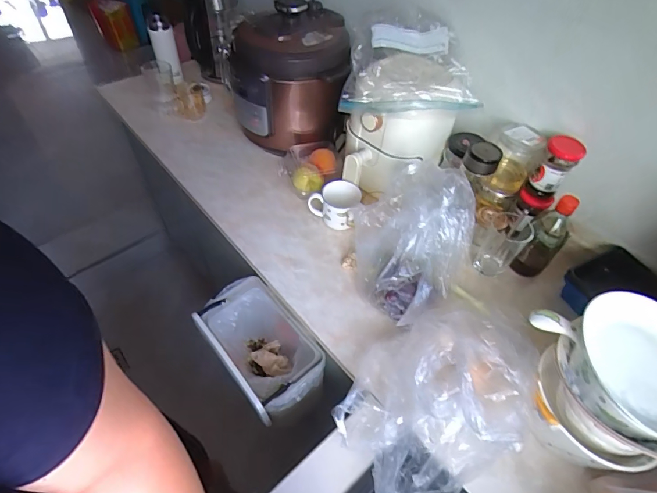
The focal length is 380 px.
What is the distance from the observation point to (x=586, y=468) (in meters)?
0.543

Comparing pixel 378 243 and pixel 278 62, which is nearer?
pixel 378 243

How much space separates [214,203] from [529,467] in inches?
28.78

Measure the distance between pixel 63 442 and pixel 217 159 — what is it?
0.773m

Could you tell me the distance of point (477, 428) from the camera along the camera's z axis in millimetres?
422

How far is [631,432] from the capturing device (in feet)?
1.464

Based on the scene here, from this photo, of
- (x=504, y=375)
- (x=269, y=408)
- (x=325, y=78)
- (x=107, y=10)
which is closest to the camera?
(x=504, y=375)

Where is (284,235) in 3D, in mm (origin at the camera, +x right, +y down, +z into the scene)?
(-93, -24, 809)

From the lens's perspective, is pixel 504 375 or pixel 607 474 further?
pixel 607 474

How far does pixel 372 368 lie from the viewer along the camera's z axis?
0.624 meters

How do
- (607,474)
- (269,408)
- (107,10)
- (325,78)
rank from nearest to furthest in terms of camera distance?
(607,474) < (269,408) < (325,78) < (107,10)

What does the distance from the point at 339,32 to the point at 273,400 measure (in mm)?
754

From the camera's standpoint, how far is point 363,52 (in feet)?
2.329

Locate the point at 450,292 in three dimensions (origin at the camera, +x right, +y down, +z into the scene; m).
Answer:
(0.213, 0.080, 0.670)

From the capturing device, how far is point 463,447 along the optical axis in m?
0.494

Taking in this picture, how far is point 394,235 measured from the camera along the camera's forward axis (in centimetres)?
64.3

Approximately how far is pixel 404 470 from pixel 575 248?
54.6cm

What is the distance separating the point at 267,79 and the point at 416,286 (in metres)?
0.501

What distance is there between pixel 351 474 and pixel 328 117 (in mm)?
727

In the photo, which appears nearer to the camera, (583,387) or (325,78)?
(583,387)

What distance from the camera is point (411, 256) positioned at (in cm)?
61.1

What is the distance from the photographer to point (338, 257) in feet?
2.557

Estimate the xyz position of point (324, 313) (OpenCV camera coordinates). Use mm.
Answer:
(-7, 120, 683)
